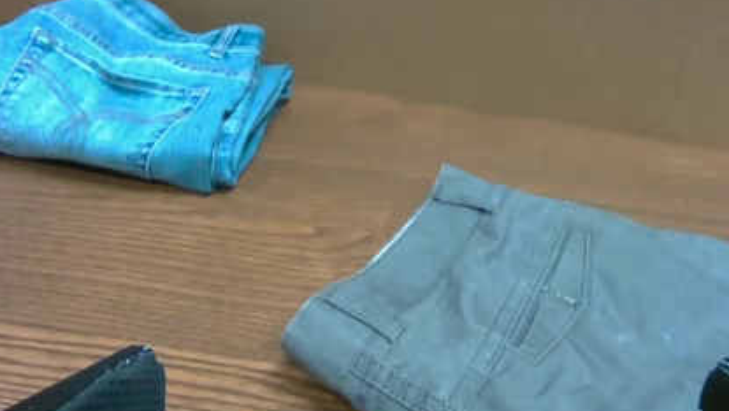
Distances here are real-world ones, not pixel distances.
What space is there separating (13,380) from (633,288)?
34.3cm

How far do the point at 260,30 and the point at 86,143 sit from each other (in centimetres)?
18.8

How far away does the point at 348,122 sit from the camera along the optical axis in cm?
55.4

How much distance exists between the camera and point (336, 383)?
0.915 ft

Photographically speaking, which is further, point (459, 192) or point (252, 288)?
point (459, 192)

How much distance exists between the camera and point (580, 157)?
532 mm

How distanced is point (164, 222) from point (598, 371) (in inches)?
11.48

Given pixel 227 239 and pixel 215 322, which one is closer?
pixel 215 322

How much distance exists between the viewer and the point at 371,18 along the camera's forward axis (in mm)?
571

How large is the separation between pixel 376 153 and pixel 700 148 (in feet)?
1.161

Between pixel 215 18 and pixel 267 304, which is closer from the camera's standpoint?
pixel 267 304

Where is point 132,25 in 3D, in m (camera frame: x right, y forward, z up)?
(-0.206, 0.533, 0.162)

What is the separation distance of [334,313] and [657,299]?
0.678 ft

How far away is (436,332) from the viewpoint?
31.1cm

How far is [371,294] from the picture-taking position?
32.7cm

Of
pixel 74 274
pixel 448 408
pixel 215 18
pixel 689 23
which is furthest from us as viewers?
pixel 215 18

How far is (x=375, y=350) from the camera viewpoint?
0.939 feet

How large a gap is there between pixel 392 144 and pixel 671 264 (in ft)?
0.846

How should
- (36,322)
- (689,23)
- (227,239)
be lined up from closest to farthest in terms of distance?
(36,322), (227,239), (689,23)

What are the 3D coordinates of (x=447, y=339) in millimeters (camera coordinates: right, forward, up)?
(45, 306, -72)

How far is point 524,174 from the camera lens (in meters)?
0.495

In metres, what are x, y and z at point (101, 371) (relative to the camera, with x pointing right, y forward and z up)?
(-0.037, 0.087, -0.023)

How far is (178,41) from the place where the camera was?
539mm
